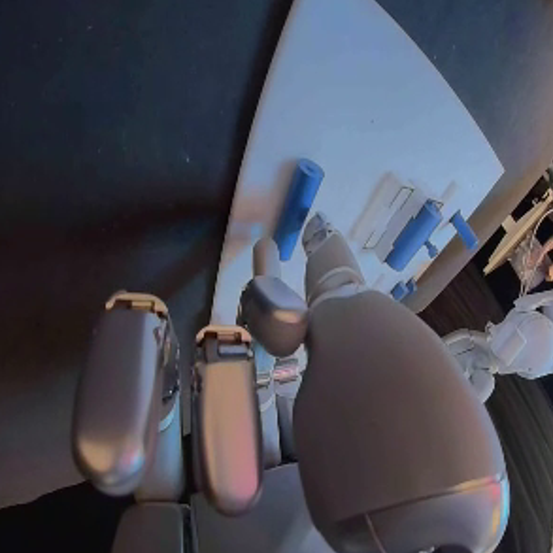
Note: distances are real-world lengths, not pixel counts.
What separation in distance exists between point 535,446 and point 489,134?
7.729 ft

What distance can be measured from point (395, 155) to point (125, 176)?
0.516 feet

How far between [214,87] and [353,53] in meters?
0.06

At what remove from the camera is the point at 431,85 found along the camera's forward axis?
123 millimetres

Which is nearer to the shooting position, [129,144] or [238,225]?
[129,144]

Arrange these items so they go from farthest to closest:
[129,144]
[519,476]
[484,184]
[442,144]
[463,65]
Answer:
1. [519,476]
2. [484,184]
3. [442,144]
4. [463,65]
5. [129,144]

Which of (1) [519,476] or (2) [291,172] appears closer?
(2) [291,172]

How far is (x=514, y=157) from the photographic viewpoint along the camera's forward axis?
26.0 cm

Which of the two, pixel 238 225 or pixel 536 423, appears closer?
pixel 238 225

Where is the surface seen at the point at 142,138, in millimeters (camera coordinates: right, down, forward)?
(-53, -43, 89)

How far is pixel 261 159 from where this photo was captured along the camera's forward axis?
11.7 centimetres

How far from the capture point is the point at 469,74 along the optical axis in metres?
0.13

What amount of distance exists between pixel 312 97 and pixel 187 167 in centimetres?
6.0

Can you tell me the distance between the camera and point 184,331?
0.599 ft

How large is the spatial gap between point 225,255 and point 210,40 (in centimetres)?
9.2

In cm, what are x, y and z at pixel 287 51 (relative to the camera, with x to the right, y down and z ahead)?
(0.2, -7.1, 8.8)

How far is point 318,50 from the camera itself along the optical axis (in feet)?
0.30

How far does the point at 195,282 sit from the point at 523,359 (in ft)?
1.48

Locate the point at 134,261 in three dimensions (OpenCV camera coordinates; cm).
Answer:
(-7.4, -0.8, 12.4)

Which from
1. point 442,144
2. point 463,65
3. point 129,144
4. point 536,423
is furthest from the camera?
point 536,423

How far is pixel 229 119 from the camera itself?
0.334 feet

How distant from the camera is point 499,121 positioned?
0.18 metres

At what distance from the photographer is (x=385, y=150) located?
14.7 cm
